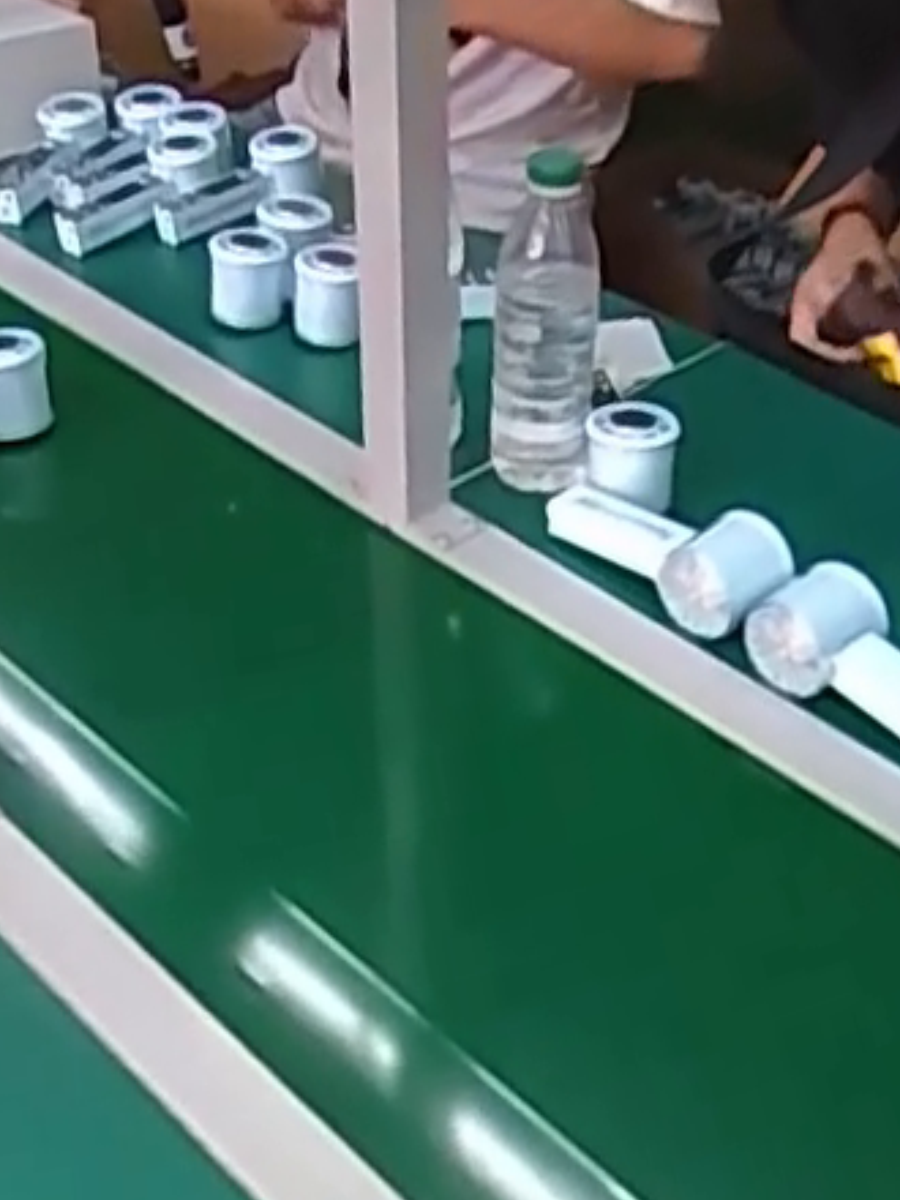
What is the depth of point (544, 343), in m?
0.944
